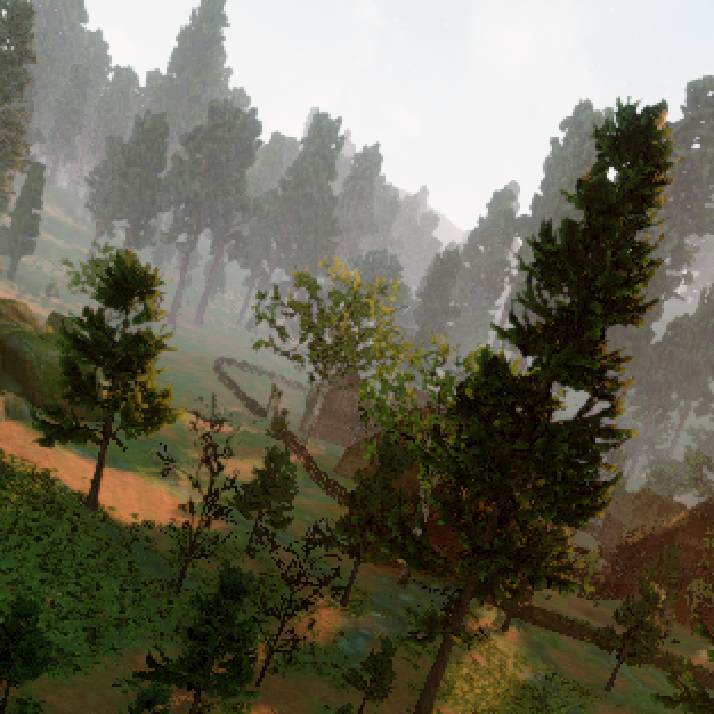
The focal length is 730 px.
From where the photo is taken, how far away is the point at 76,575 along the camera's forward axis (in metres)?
27.5

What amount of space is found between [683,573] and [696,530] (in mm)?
3302

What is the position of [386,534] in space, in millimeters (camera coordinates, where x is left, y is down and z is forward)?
(-1477, 9053, 35461)

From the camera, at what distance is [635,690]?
36.5 meters

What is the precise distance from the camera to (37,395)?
4439 centimetres

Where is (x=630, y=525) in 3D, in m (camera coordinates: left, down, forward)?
(-24.83, 15.62, 64.65)

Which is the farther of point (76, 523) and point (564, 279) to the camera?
point (76, 523)

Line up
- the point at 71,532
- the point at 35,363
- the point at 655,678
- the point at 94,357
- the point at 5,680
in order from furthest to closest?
the point at 35,363 → the point at 655,678 → the point at 94,357 → the point at 71,532 → the point at 5,680

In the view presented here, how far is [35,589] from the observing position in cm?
2540

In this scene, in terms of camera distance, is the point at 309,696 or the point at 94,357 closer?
the point at 309,696

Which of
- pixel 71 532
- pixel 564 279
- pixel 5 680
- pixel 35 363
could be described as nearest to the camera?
pixel 5 680

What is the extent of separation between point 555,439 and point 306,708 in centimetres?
1431

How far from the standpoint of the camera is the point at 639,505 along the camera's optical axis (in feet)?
219

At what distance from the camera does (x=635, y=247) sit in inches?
1080

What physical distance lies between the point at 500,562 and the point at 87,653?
1509 centimetres

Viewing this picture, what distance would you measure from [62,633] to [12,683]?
5.86 m

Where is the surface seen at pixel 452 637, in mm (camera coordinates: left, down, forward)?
(-3628, 10671, 26112)

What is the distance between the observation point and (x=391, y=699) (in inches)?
1175

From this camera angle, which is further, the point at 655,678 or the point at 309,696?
the point at 655,678

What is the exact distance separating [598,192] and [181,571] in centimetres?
2227

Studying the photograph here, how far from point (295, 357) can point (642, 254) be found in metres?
35.1

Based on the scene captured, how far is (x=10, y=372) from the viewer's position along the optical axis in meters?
44.6

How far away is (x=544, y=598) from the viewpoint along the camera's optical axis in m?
46.8
